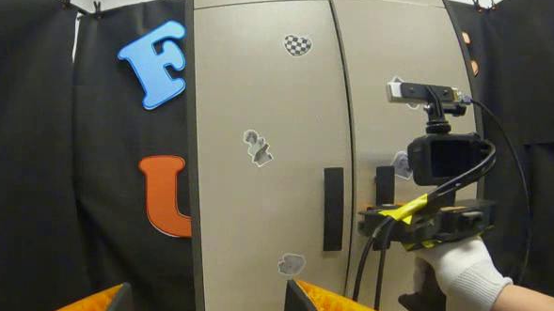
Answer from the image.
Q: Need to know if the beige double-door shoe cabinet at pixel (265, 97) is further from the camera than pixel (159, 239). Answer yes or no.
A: No
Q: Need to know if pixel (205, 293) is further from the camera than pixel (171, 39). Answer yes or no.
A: No
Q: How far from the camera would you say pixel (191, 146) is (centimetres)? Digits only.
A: 48.8
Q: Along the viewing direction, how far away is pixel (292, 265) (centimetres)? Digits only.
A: 50.0
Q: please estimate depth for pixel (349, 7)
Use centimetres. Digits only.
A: 49.9
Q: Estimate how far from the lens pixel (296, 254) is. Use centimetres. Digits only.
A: 49.9
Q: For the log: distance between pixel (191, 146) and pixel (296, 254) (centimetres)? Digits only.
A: 27.9
